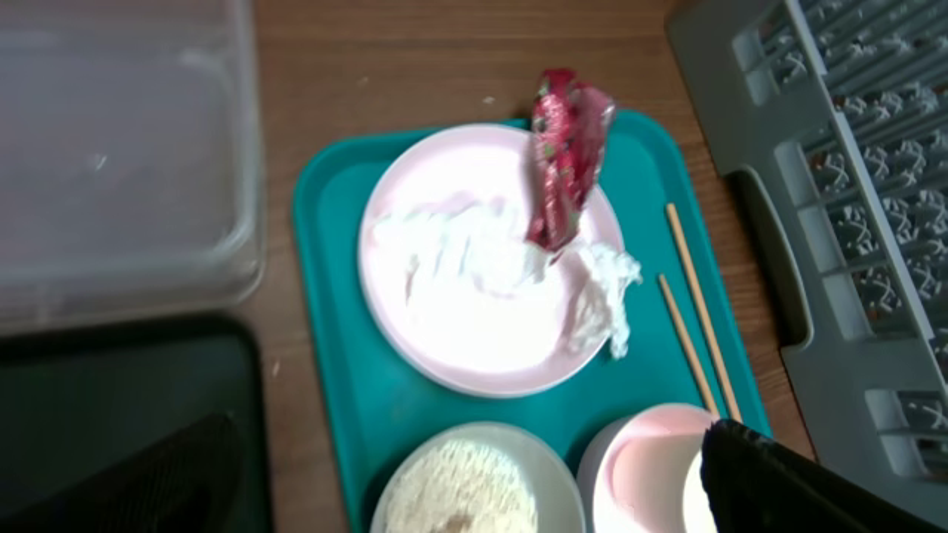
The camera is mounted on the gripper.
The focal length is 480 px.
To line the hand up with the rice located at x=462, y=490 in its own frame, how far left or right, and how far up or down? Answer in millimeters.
7 mm to the left and 176 mm down.
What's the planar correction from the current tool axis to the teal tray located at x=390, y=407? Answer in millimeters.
53 mm to the left and 140 mm down.
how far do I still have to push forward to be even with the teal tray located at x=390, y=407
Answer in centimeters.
16.2 cm.
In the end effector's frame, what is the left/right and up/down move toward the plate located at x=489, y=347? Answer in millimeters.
10 mm to the right and 118 mm down.
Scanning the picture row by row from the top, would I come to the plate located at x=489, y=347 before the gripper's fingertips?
Yes.
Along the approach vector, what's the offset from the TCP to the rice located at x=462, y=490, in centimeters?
13.0 cm.
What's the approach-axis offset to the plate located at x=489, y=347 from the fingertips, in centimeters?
19.6 cm.
